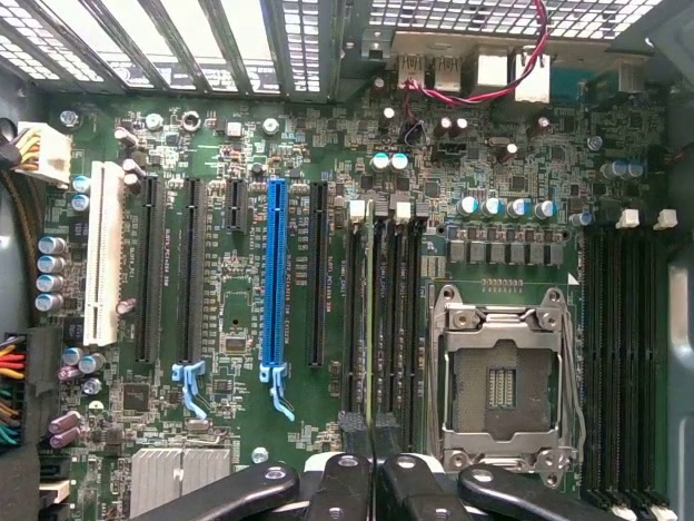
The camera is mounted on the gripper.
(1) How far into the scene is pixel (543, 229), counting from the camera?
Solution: about 0.229 m
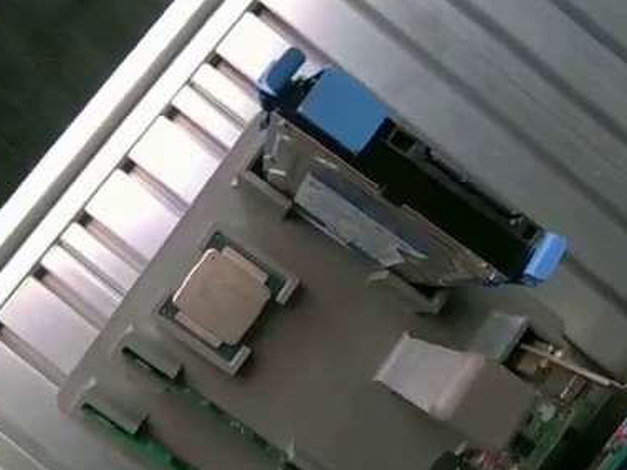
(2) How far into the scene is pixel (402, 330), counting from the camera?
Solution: about 0.374 m
